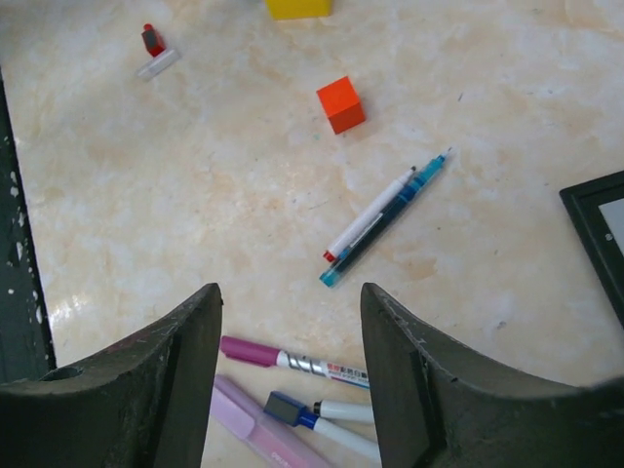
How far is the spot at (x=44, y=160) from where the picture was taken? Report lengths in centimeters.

Close to 38.3 centimetres.

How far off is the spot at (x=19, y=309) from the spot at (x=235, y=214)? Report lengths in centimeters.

Around 20.2 centimetres.

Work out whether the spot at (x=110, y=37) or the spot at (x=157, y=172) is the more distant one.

I'd go with the spot at (x=110, y=37).

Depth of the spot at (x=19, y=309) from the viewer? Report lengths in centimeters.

34.0 centimetres.

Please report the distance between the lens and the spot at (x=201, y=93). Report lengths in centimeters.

Maybe 35.7 centimetres.

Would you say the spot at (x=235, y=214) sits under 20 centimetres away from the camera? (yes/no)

no

